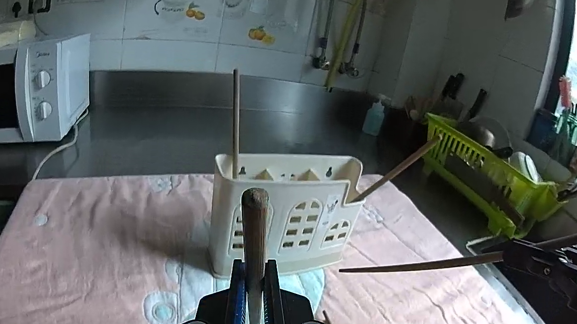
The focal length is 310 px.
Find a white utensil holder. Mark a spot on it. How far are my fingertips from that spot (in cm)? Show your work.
Where the fingertips would meet: pixel (256, 271), depth ≈ 13.1 cm
White utensil holder: pixel (313, 214), depth ≈ 35.5 cm
Forward = object depth − fingertip depth = 35.5 − 13.1 = 22.4 cm
Right of the fingertips ≈ 6.6 cm
Down from the fingertips ≈ -0.8 cm
Straight-line distance = √(forward² + right² + down²) = √(22.4² + 6.6² + (-0.8)²) = 23.4 cm
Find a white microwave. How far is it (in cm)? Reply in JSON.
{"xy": [26, 91], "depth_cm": 52.3}
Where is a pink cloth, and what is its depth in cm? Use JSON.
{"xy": [114, 268], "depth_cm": 34.9}
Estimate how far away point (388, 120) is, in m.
1.091
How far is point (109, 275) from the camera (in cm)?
33.7
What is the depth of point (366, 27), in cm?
103.5
